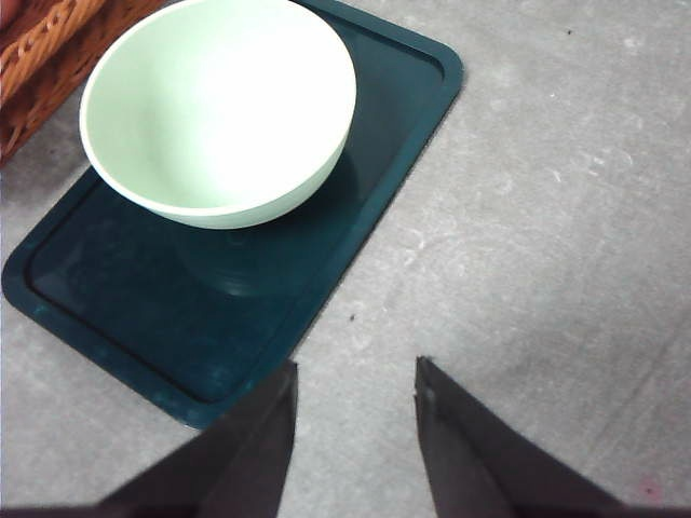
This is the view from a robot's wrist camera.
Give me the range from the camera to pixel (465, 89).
310 millimetres or so.
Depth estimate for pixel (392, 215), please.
Maybe 280 millimetres.
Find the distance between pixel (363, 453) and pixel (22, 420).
I get 171 millimetres.
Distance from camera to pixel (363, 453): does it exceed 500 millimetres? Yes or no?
No.
